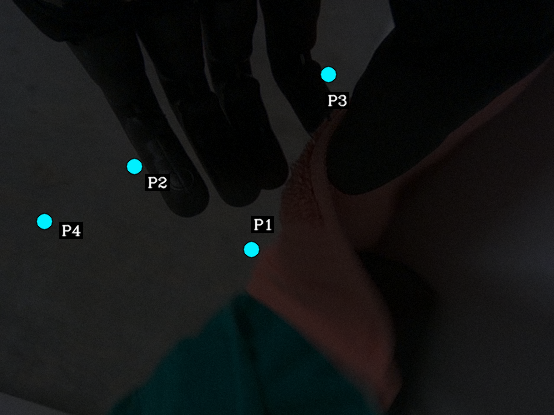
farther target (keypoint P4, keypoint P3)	Keypoint P3
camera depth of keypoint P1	64 cm
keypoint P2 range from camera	58 cm
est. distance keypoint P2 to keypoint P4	16 cm
